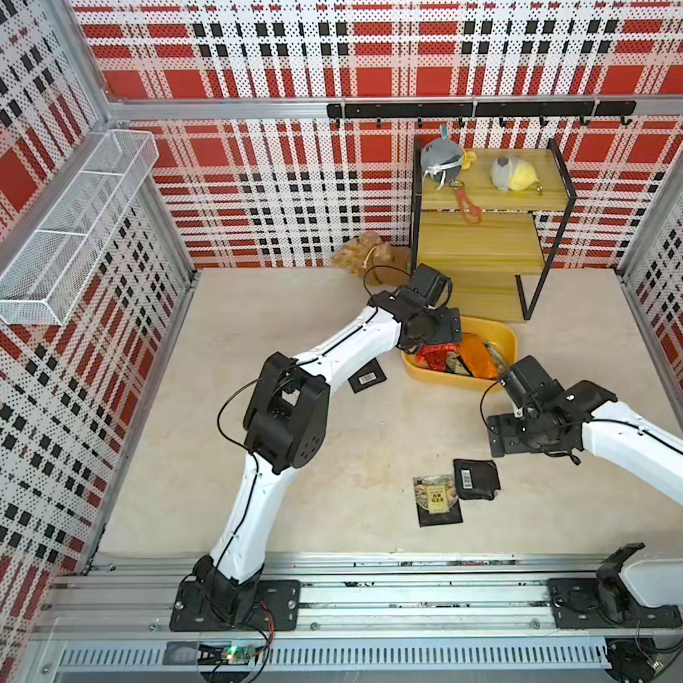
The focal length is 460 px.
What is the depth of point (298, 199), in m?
1.13
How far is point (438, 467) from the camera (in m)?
0.91
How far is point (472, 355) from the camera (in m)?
1.02
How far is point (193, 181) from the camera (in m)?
1.08
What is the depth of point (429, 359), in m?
1.01
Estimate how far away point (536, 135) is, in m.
1.00
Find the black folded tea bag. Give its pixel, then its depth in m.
(477, 478), 0.882 m
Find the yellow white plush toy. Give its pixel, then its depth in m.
(508, 174), 0.866 m
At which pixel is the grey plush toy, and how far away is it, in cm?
(441, 157), 87.0 cm
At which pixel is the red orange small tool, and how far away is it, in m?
(471, 214), 0.862 m
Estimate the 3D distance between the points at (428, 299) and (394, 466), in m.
0.35
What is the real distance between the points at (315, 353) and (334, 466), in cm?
38.3
